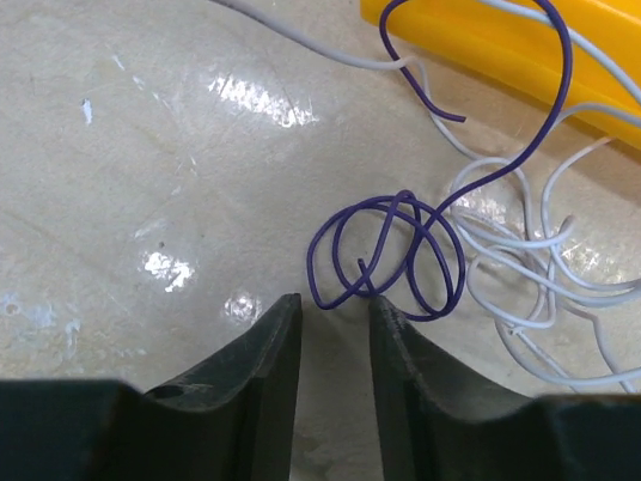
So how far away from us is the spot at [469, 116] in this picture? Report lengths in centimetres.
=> 15 cm
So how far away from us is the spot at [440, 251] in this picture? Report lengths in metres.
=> 0.15 m
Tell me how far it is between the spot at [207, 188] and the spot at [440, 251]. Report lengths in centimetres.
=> 8 cm
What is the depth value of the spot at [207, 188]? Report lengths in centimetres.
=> 16 cm
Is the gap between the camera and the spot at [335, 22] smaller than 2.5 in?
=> no
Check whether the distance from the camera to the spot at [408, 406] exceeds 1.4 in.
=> yes
